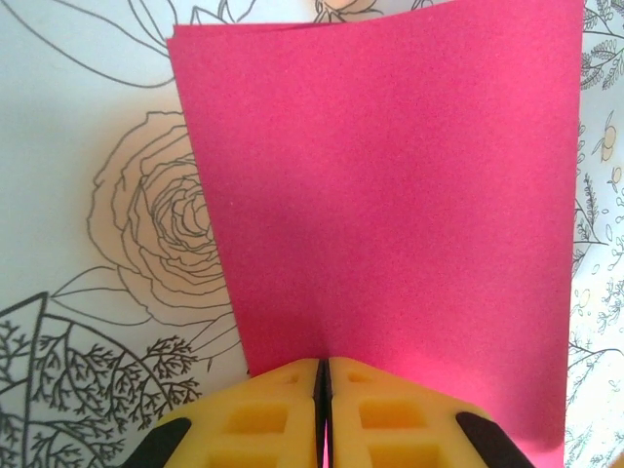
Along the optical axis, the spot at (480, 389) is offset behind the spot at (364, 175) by 33 millimetres.
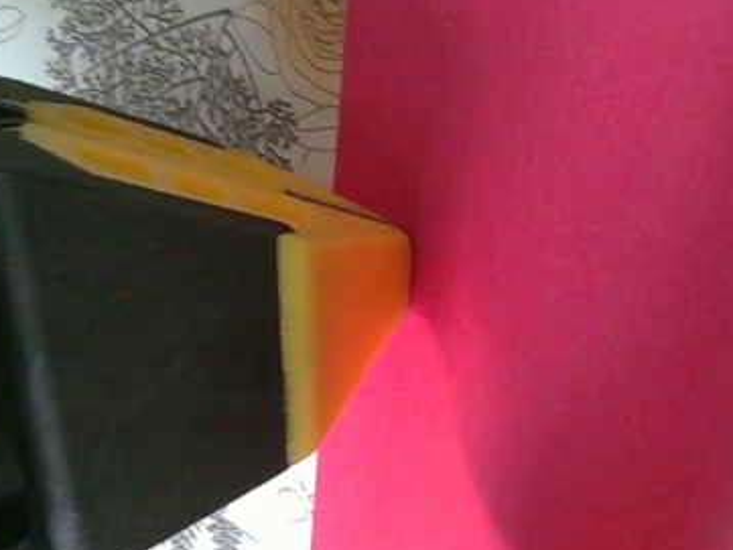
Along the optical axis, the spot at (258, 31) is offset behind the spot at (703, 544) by 46 millimetres.
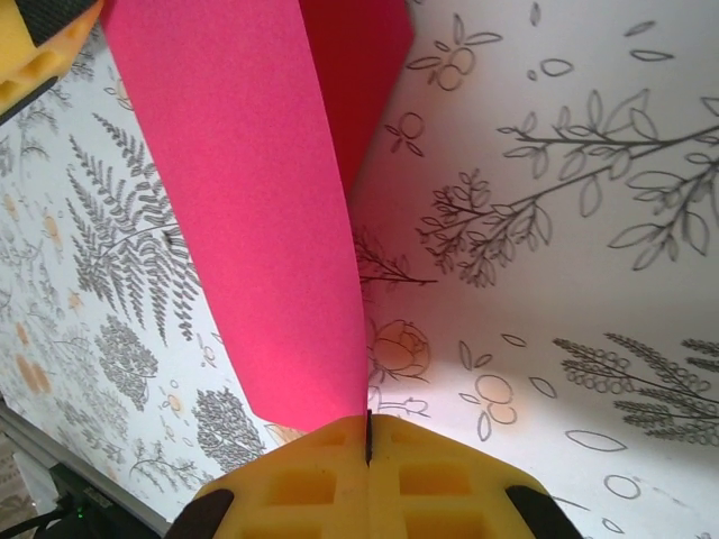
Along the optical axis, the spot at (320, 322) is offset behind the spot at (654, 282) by 42 millimetres.
